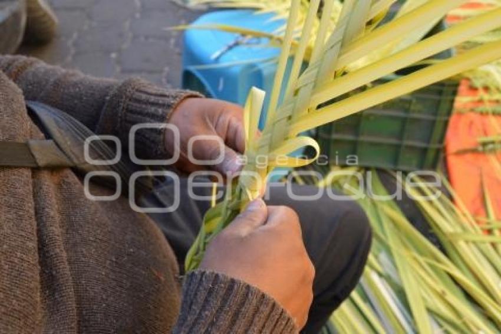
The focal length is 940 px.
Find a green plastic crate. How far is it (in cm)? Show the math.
Pixel: (394, 129)
Opposite edges: (329, 157), (453, 103)
Size in the image = √((453 − 329)² + (157 − 103)²) = 135 px
Physical size ≈ 33.0 cm
Distance = focal length × physical size / size in the image = 940 × 33.0 / 135 = 229.8 cm
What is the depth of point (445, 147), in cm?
236.3
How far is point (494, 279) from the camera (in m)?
1.98
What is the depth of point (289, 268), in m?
1.34
